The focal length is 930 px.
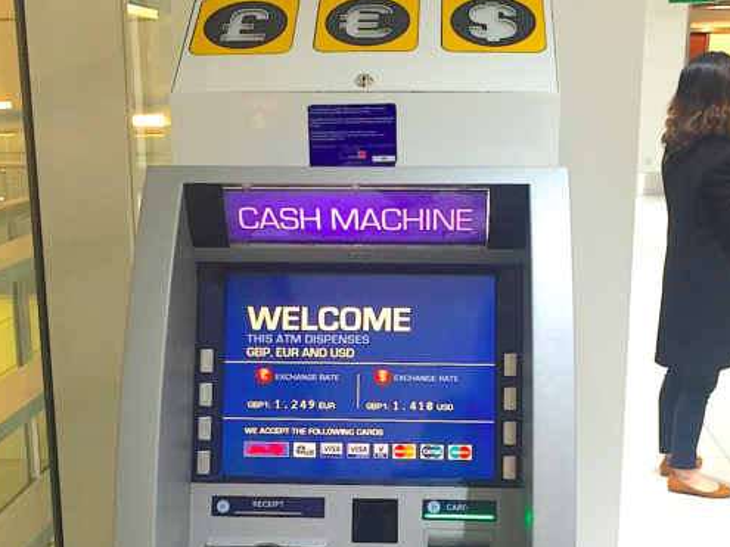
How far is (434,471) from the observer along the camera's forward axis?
1382 mm

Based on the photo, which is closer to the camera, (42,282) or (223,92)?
(223,92)

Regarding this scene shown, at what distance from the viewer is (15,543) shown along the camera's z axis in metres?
1.88

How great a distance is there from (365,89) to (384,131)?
0.23 ft

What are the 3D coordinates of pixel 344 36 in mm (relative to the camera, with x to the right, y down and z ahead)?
(-32, -364, 1416)

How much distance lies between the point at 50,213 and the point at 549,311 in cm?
110

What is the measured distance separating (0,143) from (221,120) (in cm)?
64

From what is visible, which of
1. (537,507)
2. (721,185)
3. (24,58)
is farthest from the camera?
(721,185)

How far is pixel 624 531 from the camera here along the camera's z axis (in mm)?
3333

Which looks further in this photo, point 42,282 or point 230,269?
point 42,282

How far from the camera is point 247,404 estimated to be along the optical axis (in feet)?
4.63

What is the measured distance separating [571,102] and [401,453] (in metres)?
0.84

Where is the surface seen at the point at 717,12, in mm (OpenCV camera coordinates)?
(7784, -5764, 20289)

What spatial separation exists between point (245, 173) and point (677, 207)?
2289 mm

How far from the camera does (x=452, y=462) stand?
1381mm

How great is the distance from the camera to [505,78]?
1360 mm

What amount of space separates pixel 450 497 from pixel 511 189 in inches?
18.1

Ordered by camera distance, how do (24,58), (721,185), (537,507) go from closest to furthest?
(537,507) < (24,58) < (721,185)

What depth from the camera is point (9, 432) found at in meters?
1.85

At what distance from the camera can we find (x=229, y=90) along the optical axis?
1.39 m

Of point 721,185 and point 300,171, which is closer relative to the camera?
point 300,171

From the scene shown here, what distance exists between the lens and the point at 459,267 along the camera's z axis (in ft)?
4.57

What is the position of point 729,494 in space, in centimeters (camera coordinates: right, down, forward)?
(141, 86, 358)
